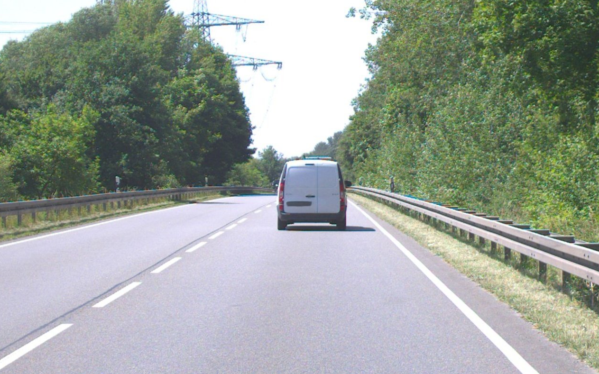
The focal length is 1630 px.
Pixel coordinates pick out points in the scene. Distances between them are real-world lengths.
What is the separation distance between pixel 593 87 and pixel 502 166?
718 centimetres

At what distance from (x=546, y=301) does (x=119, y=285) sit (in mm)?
6006

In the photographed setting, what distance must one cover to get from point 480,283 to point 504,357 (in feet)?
26.5

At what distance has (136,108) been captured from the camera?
80240 mm

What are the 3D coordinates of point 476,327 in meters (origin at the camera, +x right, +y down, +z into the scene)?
(1.68, 1.33, 15.43)

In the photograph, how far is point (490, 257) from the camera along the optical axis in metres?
25.5

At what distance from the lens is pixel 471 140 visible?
165 ft

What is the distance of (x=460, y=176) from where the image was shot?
5152 centimetres

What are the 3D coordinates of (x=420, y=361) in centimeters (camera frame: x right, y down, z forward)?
(97, 138, 1293)

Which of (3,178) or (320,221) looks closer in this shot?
(320,221)

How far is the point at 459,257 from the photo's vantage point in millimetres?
27254

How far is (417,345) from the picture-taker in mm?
13939

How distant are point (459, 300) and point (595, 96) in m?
20.9

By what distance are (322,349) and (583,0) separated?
971 inches

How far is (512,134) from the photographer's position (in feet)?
165

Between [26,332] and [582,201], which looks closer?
[26,332]

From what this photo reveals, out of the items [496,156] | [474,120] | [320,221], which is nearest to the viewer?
[320,221]

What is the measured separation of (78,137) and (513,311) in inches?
1778

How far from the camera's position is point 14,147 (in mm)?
59074

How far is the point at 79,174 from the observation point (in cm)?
6230

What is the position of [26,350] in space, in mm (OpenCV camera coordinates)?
(-2271, 1355, 13605)

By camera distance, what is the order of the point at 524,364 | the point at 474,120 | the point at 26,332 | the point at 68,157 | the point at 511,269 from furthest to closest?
the point at 68,157 → the point at 474,120 → the point at 511,269 → the point at 26,332 → the point at 524,364
